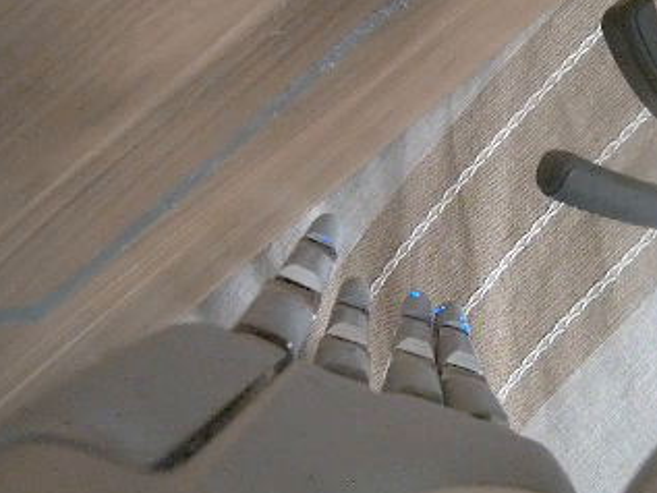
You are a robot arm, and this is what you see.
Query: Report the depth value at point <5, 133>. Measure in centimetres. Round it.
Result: It's roughly 25 cm from the lens.
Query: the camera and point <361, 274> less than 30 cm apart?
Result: No
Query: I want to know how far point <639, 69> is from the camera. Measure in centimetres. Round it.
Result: Depth: 17 cm.
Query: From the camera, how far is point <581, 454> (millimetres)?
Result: Its depth is about 527 mm.
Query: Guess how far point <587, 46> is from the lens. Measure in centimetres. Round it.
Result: Around 51 cm.
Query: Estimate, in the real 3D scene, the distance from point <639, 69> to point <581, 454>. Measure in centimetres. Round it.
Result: I get 52 cm.
